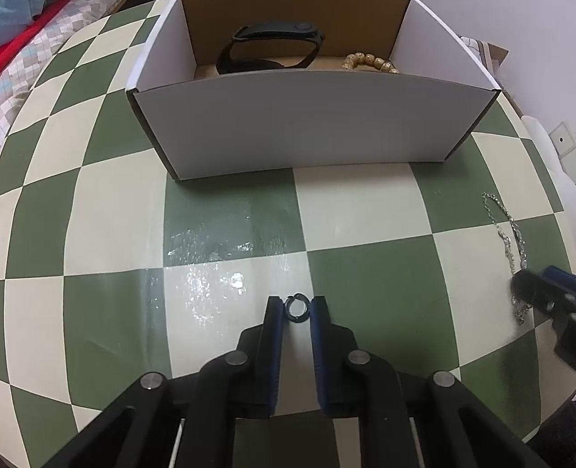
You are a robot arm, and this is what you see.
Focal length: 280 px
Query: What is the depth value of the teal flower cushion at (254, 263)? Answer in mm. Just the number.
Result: Not in frame.
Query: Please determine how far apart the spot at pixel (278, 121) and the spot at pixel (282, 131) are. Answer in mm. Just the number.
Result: 7
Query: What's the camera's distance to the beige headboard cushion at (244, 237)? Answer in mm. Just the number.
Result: Not in this picture.
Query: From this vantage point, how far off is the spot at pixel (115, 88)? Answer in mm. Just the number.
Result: 185
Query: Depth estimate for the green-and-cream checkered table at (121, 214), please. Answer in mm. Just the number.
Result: 145
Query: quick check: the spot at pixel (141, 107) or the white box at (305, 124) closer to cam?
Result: spot at pixel (141, 107)
